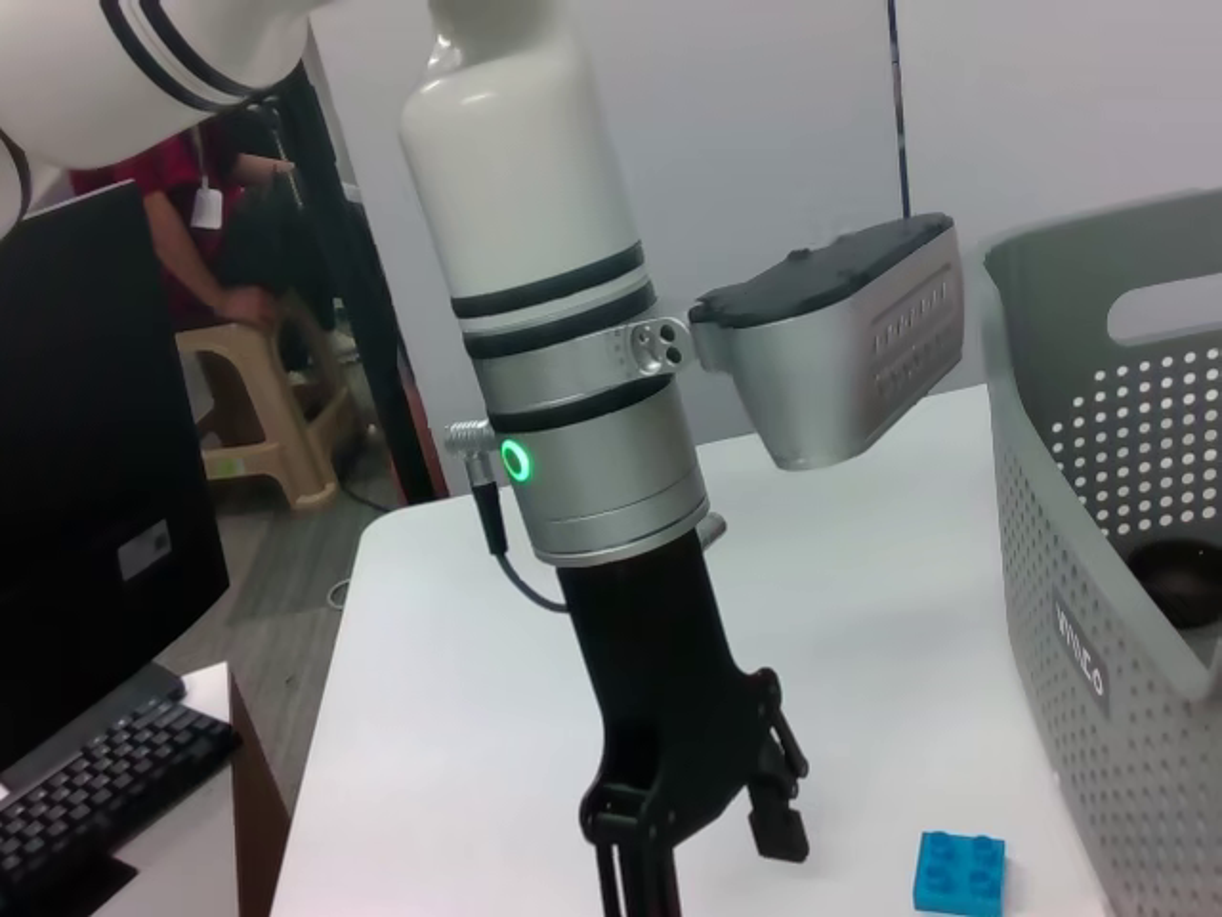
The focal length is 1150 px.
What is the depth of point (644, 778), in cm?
37.2
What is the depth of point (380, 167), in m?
0.838
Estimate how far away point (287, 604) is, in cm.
230.9
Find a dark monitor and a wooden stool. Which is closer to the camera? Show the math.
Dark monitor: at (111, 562), depth: about 88.1 cm
Wooden stool: at (308, 421), depth: about 280.7 cm
Compare the depths: 88.1 < 280.7
Closer to the camera: dark monitor
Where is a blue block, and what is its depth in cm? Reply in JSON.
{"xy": [961, 870], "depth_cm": 44.2}
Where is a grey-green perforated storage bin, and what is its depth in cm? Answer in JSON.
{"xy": [1104, 425], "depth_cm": 53.8}
